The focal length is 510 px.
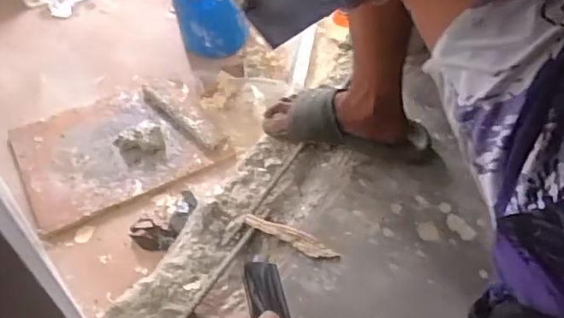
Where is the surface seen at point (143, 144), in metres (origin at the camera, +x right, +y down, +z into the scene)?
(-0.341, -0.035, 1.225)

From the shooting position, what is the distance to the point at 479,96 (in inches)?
21.29

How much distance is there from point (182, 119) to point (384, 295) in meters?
0.736

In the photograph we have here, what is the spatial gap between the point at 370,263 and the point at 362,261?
1.2 cm

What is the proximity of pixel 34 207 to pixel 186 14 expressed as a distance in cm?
62.6

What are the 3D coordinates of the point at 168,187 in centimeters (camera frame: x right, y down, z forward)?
(-26.8, 6.6, 117.6)

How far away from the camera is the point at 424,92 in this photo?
0.999m

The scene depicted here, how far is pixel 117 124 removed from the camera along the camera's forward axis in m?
1.280

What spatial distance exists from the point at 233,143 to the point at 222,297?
60.3cm

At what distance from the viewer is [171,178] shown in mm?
1178

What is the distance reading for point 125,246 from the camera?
108.5 cm

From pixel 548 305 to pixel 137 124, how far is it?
1029mm

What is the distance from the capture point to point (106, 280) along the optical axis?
1047 millimetres

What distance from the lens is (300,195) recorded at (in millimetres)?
852

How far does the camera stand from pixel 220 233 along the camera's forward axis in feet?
2.656

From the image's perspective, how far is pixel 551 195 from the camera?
464mm

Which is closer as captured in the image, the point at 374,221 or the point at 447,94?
the point at 447,94

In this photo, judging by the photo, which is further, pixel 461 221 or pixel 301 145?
pixel 301 145

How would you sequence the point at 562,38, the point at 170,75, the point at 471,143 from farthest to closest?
the point at 170,75 > the point at 471,143 > the point at 562,38

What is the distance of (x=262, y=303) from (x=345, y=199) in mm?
300

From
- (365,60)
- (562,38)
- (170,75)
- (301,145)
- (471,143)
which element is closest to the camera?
(562,38)

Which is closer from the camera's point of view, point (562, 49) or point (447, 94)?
point (562, 49)

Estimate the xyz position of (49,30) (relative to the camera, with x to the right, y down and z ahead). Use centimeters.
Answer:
(-74.7, -41.2, 156.5)
